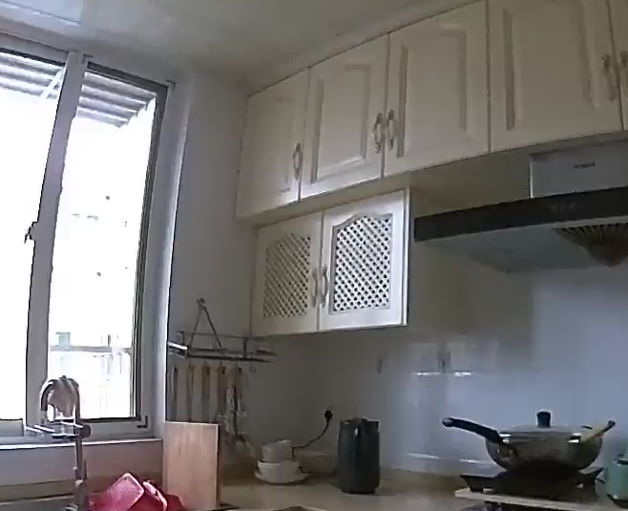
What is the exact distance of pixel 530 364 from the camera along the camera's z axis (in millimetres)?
1867

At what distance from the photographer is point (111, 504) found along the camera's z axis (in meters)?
1.575

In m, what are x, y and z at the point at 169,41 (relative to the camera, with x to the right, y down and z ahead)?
(-0.573, -0.835, 2.198)

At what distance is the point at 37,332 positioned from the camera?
1.897 meters

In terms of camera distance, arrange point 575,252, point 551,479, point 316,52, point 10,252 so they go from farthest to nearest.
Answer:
point 316,52 > point 10,252 > point 575,252 > point 551,479

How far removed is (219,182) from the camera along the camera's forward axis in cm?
239.5

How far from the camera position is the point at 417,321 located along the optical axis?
190.3cm

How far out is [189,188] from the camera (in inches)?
90.56

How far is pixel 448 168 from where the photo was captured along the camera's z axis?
5.765 ft

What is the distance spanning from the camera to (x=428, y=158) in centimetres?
177.1

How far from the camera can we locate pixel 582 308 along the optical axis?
1.782 meters

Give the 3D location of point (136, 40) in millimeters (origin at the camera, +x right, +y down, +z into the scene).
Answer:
(-698, -843, 2170)

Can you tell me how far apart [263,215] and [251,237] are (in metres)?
0.135

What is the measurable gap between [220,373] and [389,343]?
2.130 feet

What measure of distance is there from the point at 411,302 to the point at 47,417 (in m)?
1.231

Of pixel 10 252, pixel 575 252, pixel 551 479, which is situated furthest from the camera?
pixel 10 252

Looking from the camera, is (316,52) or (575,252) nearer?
(575,252)

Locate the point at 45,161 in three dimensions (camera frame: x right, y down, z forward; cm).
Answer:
(-96.2, -37.8, 202.2)

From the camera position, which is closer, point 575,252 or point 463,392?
point 575,252

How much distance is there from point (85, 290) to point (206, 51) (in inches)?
38.95

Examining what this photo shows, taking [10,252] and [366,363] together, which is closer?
[10,252]

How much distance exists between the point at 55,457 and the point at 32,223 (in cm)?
78.6

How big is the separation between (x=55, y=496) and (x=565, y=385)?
1.632m
